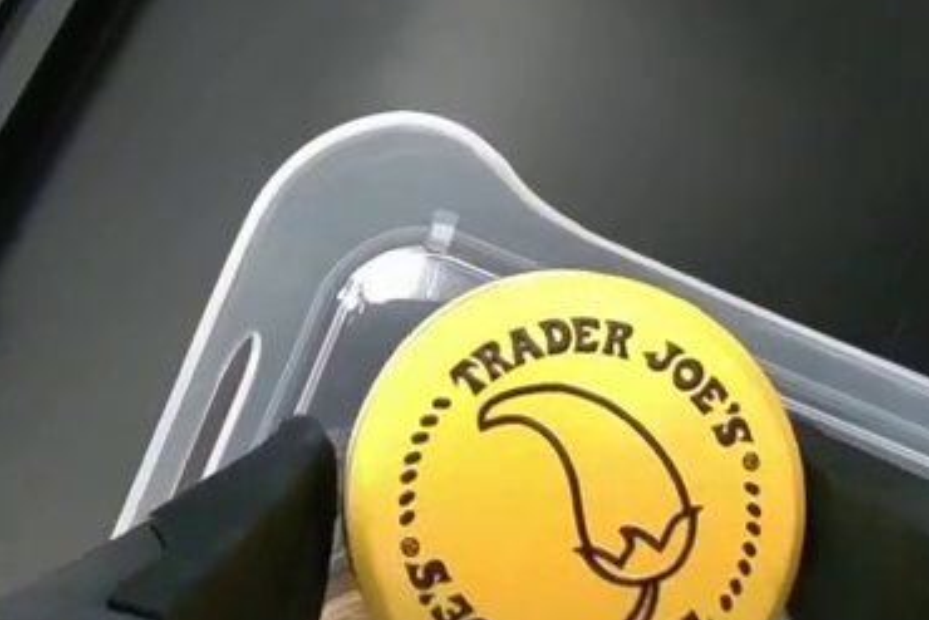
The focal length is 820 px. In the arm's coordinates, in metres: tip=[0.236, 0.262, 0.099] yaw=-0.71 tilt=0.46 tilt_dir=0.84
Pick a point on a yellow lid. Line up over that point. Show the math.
Yellow lid: at (571, 500)
Where the gripper would land: (542, 458)
Gap right in the image ≈ 0.000 m
Gap up in the image ≈ -0.004 m
Image right, in the arm's axes = (cos(yaw), sin(yaw)) = (cos(-0.71), sin(-0.71)) = (0.758, -0.652)
Image up, in the arm's axes = (-sin(yaw), cos(yaw)) = (0.652, 0.758)
Move = gap right × image right + gap up × image up = 0.000 × (0.758, -0.652) + (-0.004) × (0.652, 0.758) = (-0.003, -0.003) m
Goal = tip + move = (0.236, 0.262) + (-0.003, -0.003) = (0.233, 0.259) m
Length of the move = √((-0.003)² + (-0.003)²) = 0.004 m
Lined up already (within 0.02 m)? 0.004 < 0.02, so yes
